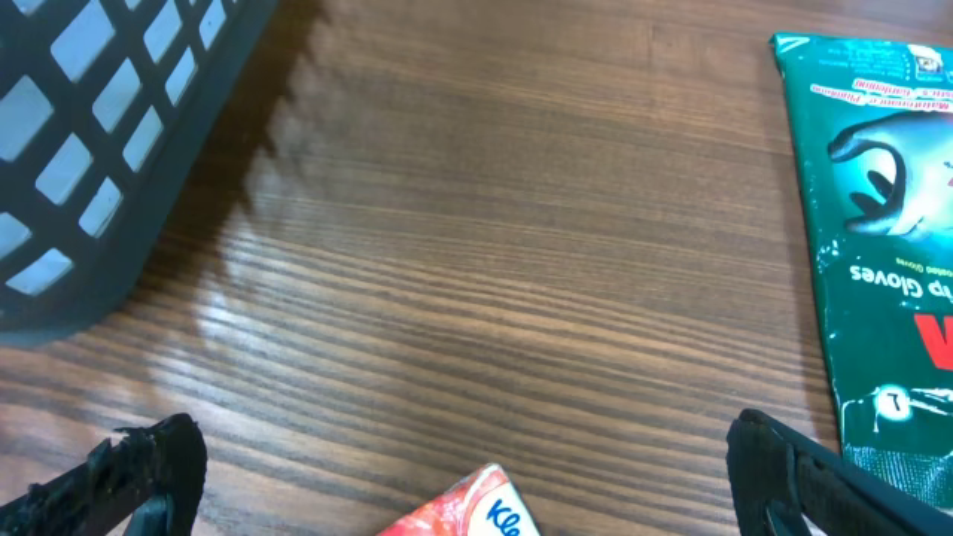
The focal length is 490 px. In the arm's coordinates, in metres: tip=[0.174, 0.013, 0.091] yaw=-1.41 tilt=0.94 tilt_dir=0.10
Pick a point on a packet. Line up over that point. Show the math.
Packet: pixel (880, 224)
Where the gripper would land: (451, 482)
Gap right in the image: about 0.224 m
Gap up in the image: about 0.127 m
Image right, in the arm's axes = (cos(yaw), sin(yaw)) = (cos(-1.41), sin(-1.41)) = (0.160, -0.987)
Image up, in the arm's axes = (-sin(yaw), cos(yaw)) = (0.987, 0.160)
Move = gap right * image right + gap up * image up = 0.224 * (0.160, -0.987) + 0.127 * (0.987, 0.160) = (0.161, -0.201) m
New position = tip + move = (0.174, 0.013) + (0.161, -0.201) = (0.335, -0.188) m
Length of the move = sqrt(0.161^2 + (-0.201)^2) = 0.258 m
Lined up to begin with (within 0.02 m)? 0.258 >= 0.02, so no
